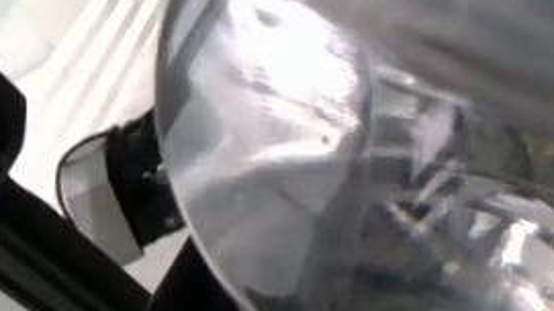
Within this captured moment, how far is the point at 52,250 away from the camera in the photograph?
13.93 inches

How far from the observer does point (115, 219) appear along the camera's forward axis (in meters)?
0.750

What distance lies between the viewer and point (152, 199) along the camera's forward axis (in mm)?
745

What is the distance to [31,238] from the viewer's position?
347 mm
